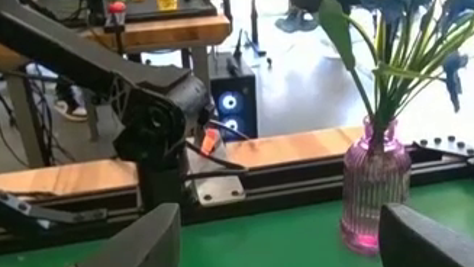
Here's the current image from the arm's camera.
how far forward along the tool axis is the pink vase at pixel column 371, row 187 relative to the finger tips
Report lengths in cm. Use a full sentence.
Along the gripper's pointing direction, the pink vase at pixel column 371, row 187 lies ahead of the fingertips by 29.3 cm.
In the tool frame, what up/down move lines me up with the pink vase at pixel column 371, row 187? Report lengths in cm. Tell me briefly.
You'd move 12.9 cm down.
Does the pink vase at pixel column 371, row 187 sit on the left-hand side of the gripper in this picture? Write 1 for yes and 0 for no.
0
